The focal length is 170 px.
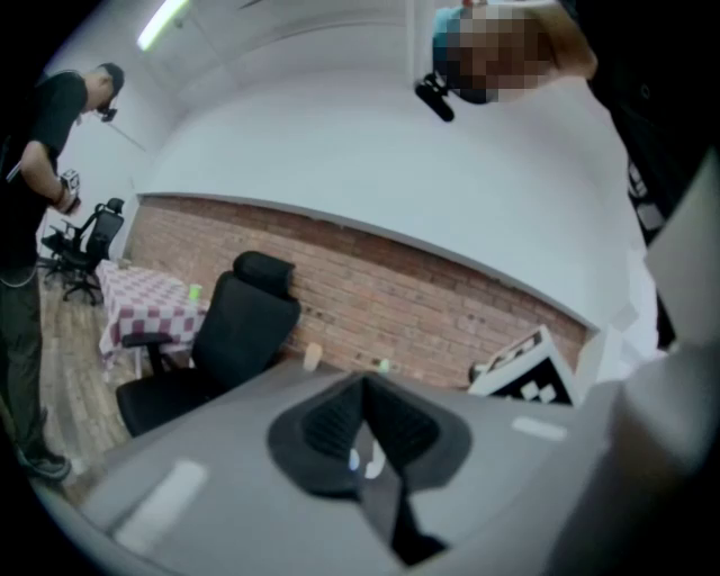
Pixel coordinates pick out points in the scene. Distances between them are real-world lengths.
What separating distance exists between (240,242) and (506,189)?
4.935ft

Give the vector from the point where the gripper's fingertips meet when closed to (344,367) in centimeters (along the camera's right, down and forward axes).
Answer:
(-8.0, 31.8, 63.9)

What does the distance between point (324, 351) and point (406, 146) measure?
43.17 inches

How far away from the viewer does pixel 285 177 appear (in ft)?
2.427

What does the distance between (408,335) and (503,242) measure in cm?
60.9

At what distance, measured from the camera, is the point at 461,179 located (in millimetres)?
656

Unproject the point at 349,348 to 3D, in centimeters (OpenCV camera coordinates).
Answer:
(-5.0, 27.9, 75.8)

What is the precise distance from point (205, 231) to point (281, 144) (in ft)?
2.591

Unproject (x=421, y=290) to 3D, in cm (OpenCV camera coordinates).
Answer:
(28.3, 1.3, 75.9)

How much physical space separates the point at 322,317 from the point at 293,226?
51.1 centimetres

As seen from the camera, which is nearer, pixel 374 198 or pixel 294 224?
pixel 374 198

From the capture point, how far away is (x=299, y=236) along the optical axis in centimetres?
84.1

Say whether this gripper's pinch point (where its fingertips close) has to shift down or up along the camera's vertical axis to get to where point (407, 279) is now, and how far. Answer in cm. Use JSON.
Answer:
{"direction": "up", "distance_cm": 9.2}

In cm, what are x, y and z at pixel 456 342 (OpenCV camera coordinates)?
(45.3, 25.9, 71.9)

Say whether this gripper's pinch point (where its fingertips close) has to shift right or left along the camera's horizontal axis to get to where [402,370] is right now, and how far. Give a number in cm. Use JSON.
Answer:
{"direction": "right", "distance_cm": 18.6}

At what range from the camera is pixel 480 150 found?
0.663m

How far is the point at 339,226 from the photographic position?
32.54 inches

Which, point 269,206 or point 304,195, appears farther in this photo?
point 269,206

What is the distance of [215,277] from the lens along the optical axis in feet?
2.854

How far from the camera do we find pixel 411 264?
77.5cm

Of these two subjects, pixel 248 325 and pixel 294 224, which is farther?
pixel 294 224

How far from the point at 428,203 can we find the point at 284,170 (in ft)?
2.438

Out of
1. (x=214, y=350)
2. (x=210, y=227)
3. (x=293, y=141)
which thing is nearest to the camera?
(x=214, y=350)

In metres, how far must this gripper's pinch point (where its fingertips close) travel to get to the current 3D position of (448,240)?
0.683

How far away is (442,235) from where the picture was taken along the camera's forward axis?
0.641 metres

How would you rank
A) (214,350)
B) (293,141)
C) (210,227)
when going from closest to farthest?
1. (214,350)
2. (293,141)
3. (210,227)

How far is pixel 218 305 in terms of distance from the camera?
0.673m
